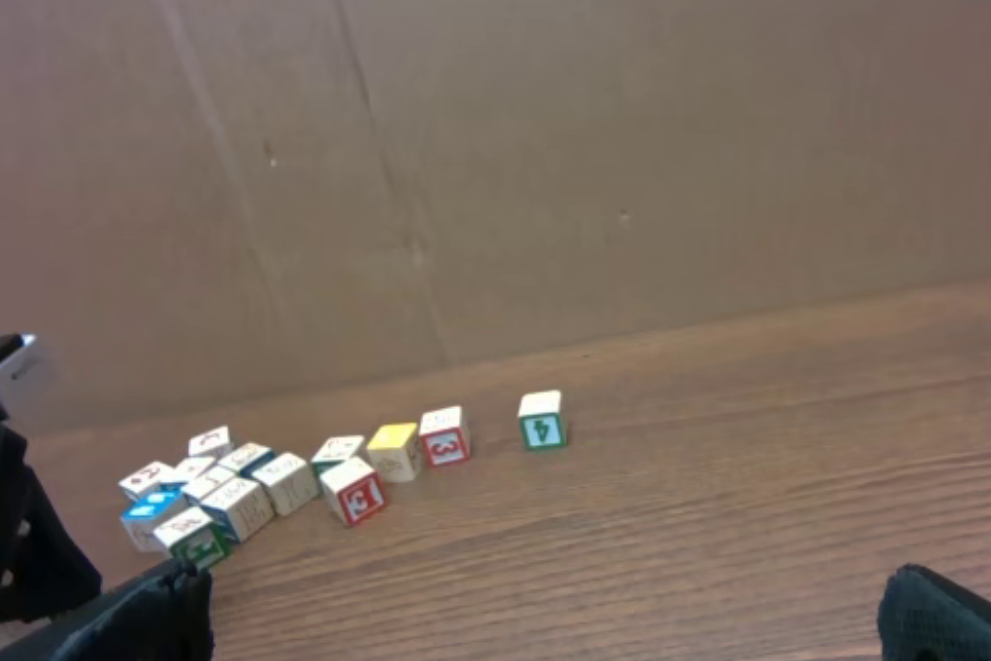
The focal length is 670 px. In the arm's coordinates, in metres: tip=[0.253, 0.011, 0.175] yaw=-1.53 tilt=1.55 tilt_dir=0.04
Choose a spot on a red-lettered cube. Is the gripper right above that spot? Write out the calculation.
Red-lettered cube: pixel (442, 428)
Where the gripper would land: below the picture
Gap right in the picture ≈ -0.123 m
Gap up in the picture ≈ 0.338 m
Picture right, in the arm's axes = (cos(yaw), sin(yaw)) = (cos(-1.53), sin(-1.53)) = (0.041, -0.999)
Picture up, in the arm's axes = (-sin(yaw), cos(yaw)) = (0.999, 0.041)
Move = gap right * picture right + gap up * picture up = -0.123 * (0.041, -0.999) + 0.338 * (0.999, 0.041) = (0.333, 0.137) m
Goal = tip + move = (0.253, 0.011) + (0.333, 0.137) = (0.586, 0.148) m
Length of the move = sqrt(0.333^2 + 0.137^2) = 0.360 m
Lined up (within 0.02 m)? 0.360 >= 0.02, so no
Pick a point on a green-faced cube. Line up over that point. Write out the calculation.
Green-faced cube: pixel (542, 430)
Where the gripper would land: below the picture
Gap right in the picture ≈ -0.052 m
Gap up in the picture ≈ 0.335 m
Picture right, in the arm's axes = (cos(yaw), sin(yaw)) = (cos(-1.53), sin(-1.53)) = (0.041, -0.999)
Picture up, in the arm's axes = (-sin(yaw), cos(yaw)) = (0.999, 0.041)
Move = gap right * picture right + gap up * picture up = -0.052 * (0.041, -0.999) + 0.335 * (0.999, 0.041) = (0.333, 0.066) m
Goal = tip + move = (0.253, 0.011) + (0.333, 0.066) = (0.586, 0.077) m
Length of the move = sqrt(0.333^2 + 0.066^2) = 0.339 m
Lined up already (within 0.02 m)? 0.339 >= 0.02, so no
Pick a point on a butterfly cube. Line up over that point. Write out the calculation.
Butterfly cube: pixel (351, 481)
Where the gripper would land: below the picture
Gap right in the picture ≈ -0.175 m
Gap up in the picture ≈ 0.286 m
Picture right, in the arm's axes = (cos(yaw), sin(yaw)) = (cos(-1.53), sin(-1.53)) = (0.041, -0.999)
Picture up, in the arm's axes = (-sin(yaw), cos(yaw)) = (0.999, 0.041)
Move = gap right * picture right + gap up * picture up = -0.175 * (0.041, -0.999) + 0.286 * (0.999, 0.041) = (0.279, 0.187) m
Goal = tip + move = (0.253, 0.011) + (0.279, 0.187) = (0.532, 0.198) m
Length of the move = sqrt(0.279^2 + 0.187^2) = 0.336 m
Lined up already (within 0.02 m)? 0.336 >= 0.02, so no
